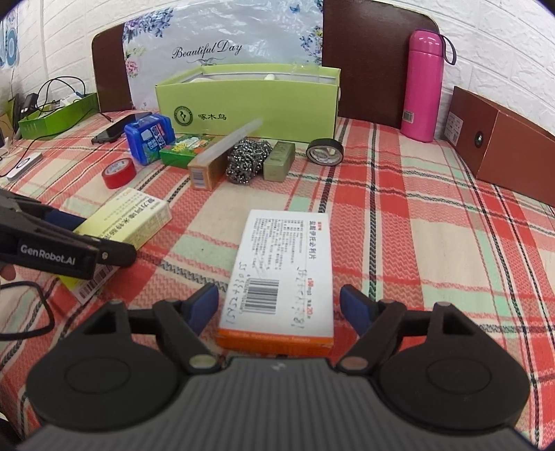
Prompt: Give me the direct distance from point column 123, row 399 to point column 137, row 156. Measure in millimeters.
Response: 339 mm

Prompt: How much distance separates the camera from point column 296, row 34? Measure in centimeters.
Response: 37.5 cm

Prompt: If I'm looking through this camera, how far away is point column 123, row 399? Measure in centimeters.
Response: 3.7 cm

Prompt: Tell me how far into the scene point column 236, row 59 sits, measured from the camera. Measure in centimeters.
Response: 43.2 cm

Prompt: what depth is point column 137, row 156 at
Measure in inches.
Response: 12.1 in

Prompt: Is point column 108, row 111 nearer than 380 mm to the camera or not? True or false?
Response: False

